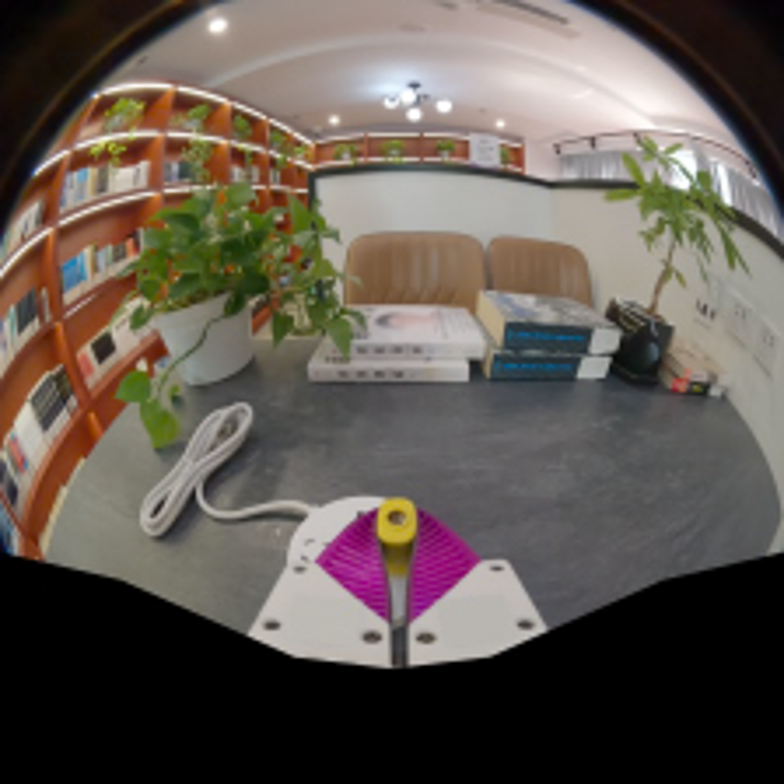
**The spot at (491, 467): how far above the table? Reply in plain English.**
Its height is 0.0 inches.

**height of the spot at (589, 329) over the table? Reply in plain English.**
Its height is 3.1 inches.

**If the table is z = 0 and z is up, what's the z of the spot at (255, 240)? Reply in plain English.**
It's 7.7 inches up.

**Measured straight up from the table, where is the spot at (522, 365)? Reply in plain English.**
It's 0.9 inches up.

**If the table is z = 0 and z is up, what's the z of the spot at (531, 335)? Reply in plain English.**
It's 2.6 inches up.

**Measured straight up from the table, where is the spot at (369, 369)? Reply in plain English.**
It's 0.7 inches up.

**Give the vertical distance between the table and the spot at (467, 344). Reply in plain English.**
It's 1.8 inches up.

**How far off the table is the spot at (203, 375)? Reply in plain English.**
Its height is 0.7 inches.

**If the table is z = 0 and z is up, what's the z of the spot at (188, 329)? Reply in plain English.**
Its height is 4.0 inches.

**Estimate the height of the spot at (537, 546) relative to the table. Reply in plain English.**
It's 0.0 inches up.

